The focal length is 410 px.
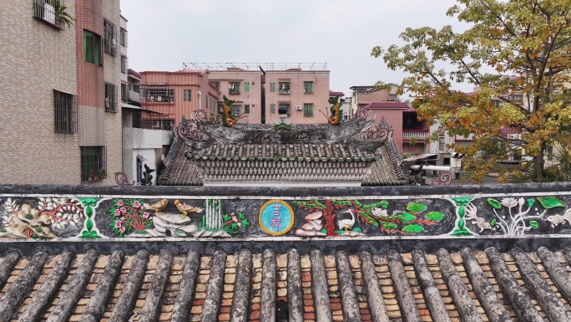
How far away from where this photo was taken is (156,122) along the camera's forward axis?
34312 mm

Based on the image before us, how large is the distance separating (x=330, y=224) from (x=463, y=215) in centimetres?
148

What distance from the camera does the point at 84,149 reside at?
53.7ft

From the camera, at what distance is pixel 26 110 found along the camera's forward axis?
12898 mm

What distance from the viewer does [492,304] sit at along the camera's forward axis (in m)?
3.67

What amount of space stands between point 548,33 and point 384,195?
9431mm

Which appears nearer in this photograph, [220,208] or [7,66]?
[220,208]

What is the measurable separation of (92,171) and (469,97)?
48.0ft

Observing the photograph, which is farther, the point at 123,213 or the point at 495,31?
the point at 495,31

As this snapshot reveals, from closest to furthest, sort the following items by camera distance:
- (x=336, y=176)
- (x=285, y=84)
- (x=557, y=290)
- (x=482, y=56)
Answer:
(x=557, y=290) → (x=336, y=176) → (x=482, y=56) → (x=285, y=84)

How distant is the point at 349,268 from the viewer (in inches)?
163

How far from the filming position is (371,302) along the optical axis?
148 inches

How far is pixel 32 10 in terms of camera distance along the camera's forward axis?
42.2 feet

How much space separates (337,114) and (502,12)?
18.8ft

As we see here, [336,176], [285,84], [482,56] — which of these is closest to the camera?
[336,176]

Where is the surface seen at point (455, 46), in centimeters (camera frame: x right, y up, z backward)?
(557, 375, -1330)

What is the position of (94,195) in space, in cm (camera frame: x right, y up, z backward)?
(-209, -37, -444)

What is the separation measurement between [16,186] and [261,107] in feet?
142

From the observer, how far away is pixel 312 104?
4397 cm

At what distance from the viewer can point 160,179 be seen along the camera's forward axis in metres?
18.8

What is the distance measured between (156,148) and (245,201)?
69.3ft

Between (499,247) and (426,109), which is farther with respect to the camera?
(426,109)

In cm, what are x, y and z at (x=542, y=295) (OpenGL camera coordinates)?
(237, -124, -375)
